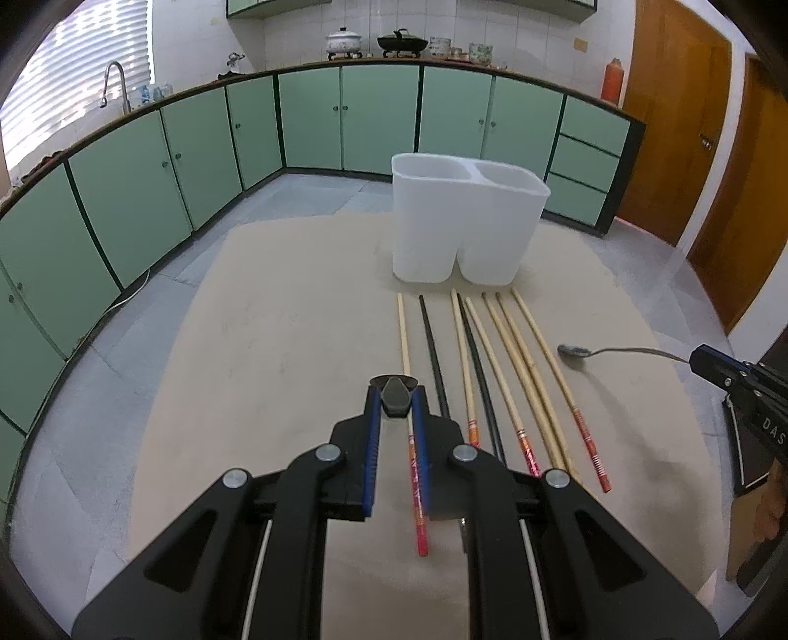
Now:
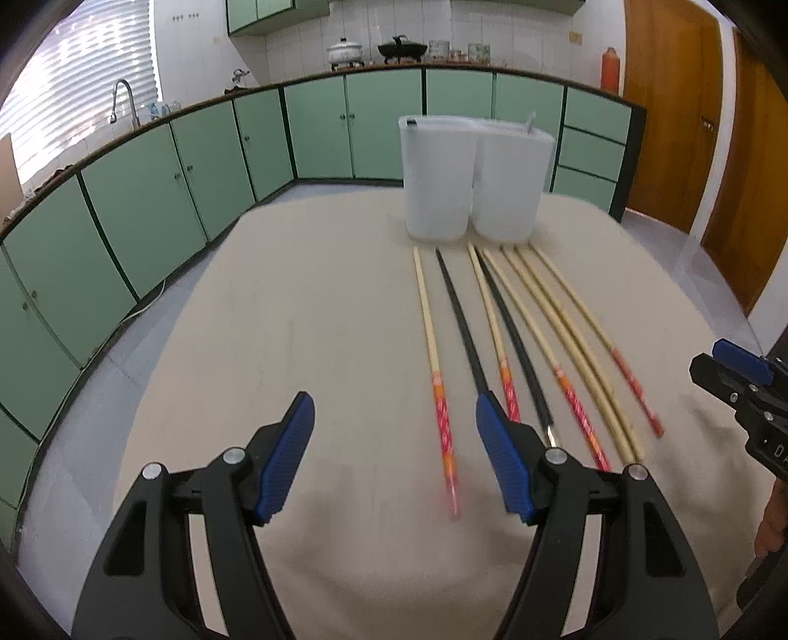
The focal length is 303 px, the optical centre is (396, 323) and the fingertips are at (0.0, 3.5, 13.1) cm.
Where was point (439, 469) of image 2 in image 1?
[411, 519]
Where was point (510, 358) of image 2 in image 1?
[479, 419]
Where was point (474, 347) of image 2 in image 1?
[446, 405]
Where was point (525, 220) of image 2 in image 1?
[509, 267]
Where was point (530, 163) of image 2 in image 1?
[523, 216]
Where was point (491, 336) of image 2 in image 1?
[464, 394]
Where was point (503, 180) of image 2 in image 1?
[493, 231]
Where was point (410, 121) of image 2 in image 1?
[407, 167]
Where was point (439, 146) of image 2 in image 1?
[430, 198]
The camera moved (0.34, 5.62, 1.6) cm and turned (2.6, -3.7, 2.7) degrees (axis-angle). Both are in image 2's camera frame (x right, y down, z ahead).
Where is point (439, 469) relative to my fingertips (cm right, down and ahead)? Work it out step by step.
In image 1: (411, 519)
Lens distortion: too large to triangulate
Depth by eye ≈ 14.7 cm
Right of the camera ≈ 2.3 cm
Down from the camera ≈ 7.8 cm
Offset = (right, down, depth) − fingertips = (2.3, 7.8, 14.7) − (0.0, 3.5, 13.1) = (2.3, 4.3, 1.6) cm
If I closed now, would that point be between the fingertips? no
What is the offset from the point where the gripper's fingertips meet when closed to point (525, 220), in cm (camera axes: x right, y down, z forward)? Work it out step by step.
In image 1: (509, 267)
Lens distortion: too large to triangulate
Depth by eye ≈ 28.8 cm
Right of the camera ≈ 13.6 cm
Down from the camera ≈ -10.9 cm
Offset = (right, down, depth) − fingertips = (13.6, -10.9, 28.8) − (0.0, 3.5, 13.1) = (13.6, -14.4, 15.7) cm
If I closed now, would that point be between the fingertips? no
